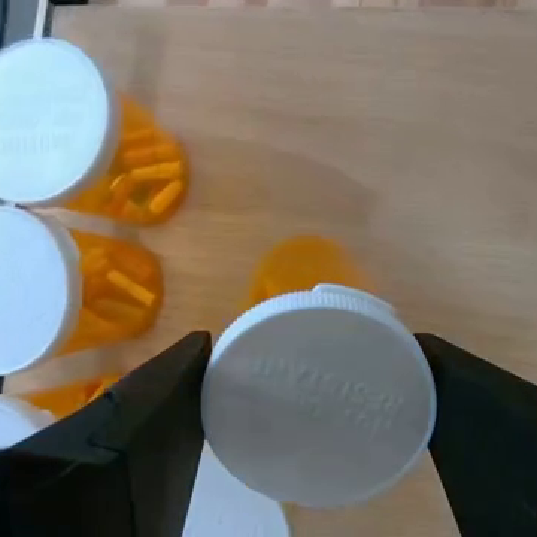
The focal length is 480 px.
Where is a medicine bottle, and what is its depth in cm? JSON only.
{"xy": [316, 391], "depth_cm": 8.9}
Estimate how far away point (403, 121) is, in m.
0.161
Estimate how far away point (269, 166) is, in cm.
16.9
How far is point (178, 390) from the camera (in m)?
0.077
